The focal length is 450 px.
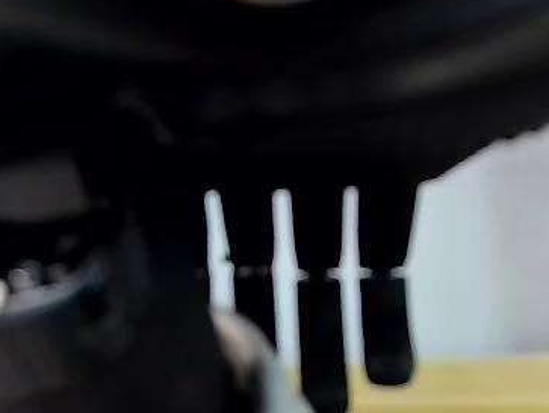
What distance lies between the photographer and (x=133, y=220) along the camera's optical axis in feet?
0.208

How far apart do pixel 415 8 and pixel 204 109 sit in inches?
0.97

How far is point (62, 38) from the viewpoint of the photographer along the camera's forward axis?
5.1 cm

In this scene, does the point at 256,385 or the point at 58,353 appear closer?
the point at 58,353

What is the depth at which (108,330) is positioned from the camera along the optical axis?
58 mm

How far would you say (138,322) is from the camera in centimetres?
6.1

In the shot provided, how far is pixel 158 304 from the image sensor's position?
0.063 m

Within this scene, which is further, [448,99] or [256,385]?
[256,385]

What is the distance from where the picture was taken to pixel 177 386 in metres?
0.065

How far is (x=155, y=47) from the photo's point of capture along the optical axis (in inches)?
2.00

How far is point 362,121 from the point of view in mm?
56

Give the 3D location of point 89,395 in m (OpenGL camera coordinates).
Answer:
(-0.024, -0.025, -0.059)

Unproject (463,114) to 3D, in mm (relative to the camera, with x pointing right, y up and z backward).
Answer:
(23, 11, -56)

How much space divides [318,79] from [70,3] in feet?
0.081

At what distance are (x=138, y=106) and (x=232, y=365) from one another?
0.046 metres

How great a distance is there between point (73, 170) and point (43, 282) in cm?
1.4

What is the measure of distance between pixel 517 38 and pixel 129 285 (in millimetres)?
53

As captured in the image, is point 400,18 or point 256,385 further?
point 256,385

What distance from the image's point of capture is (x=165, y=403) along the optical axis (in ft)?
0.210

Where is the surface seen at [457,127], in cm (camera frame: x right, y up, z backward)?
(2.3, 1.0, -5.8)
